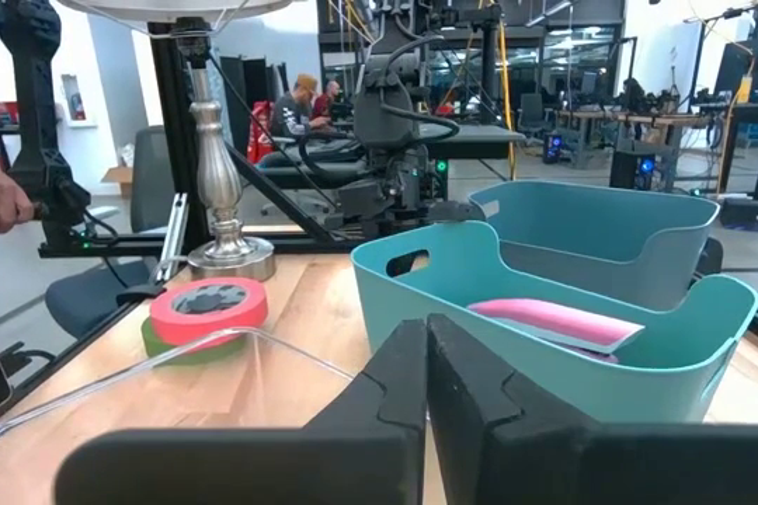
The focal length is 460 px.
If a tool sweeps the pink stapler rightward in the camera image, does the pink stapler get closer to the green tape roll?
no

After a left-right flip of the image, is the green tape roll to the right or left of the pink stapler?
right

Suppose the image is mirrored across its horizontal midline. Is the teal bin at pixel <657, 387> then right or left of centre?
right

